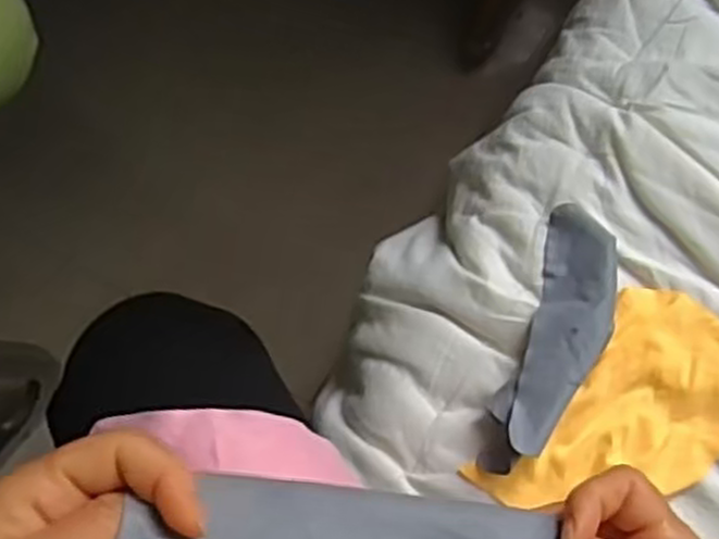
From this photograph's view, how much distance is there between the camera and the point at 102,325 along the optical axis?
500 mm

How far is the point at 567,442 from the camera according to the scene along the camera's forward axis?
47.2 centimetres

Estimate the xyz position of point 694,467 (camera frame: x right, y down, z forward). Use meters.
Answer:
(0.196, 0.116, 0.466)

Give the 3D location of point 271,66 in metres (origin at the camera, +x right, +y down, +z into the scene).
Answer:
(-0.098, -0.240, 1.105)

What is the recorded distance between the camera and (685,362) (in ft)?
1.57

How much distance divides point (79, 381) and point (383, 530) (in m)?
0.26

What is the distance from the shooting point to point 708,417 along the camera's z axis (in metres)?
0.47

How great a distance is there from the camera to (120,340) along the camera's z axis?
1.657 ft

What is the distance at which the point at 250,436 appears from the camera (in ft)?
1.42

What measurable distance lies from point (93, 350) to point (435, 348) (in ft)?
0.61

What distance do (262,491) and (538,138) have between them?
0.32 metres

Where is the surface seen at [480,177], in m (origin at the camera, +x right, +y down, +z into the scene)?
(0.079, -0.058, 0.550)

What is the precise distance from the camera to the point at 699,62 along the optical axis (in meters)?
0.51

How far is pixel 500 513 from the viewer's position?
0.31m

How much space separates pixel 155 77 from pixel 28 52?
491 millimetres

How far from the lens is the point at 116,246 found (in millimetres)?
1133
